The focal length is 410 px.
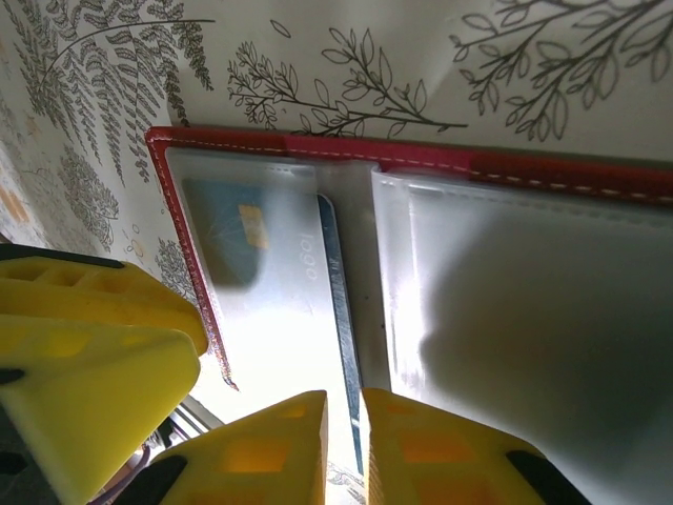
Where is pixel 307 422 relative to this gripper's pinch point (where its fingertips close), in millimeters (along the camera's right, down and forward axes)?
(-7, -5, -19)

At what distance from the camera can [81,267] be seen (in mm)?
126

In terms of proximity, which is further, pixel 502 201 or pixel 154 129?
pixel 154 129

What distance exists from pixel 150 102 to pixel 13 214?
0.341 metres

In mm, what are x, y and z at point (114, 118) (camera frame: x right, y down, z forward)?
(-81, -48, 146)

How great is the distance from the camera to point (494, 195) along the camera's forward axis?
0.062m

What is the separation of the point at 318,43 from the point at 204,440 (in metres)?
0.073

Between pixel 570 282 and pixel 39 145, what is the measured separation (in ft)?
0.861

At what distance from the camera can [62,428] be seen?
8.4cm

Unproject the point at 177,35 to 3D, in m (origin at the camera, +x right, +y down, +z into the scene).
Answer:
(-0.041, -0.054, 0.102)

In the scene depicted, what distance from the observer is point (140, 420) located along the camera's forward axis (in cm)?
9.8

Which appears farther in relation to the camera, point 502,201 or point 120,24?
point 120,24

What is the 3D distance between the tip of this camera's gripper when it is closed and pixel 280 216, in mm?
47

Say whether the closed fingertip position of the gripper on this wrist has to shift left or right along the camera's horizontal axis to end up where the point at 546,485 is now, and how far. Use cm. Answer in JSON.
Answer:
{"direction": "right", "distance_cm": 2.6}

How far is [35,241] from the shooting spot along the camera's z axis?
14.11 inches

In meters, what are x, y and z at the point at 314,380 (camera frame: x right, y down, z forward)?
(-0.007, 0.039, 0.124)

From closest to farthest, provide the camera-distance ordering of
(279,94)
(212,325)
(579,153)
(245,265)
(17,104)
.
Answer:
(579,153), (279,94), (245,265), (212,325), (17,104)

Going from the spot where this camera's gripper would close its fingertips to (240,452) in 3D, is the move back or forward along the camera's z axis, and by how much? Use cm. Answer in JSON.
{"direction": "back", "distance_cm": 2.2}

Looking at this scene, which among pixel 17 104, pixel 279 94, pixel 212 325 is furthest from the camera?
pixel 17 104

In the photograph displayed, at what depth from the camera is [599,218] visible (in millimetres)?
55

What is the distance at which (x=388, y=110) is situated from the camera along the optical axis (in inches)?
2.87

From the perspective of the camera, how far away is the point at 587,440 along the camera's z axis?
0.234 feet

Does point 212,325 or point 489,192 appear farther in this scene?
point 212,325

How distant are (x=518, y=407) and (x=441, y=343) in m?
0.018

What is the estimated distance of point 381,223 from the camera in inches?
3.11

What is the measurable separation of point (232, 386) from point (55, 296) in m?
0.090

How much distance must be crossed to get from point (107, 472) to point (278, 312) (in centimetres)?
5.5
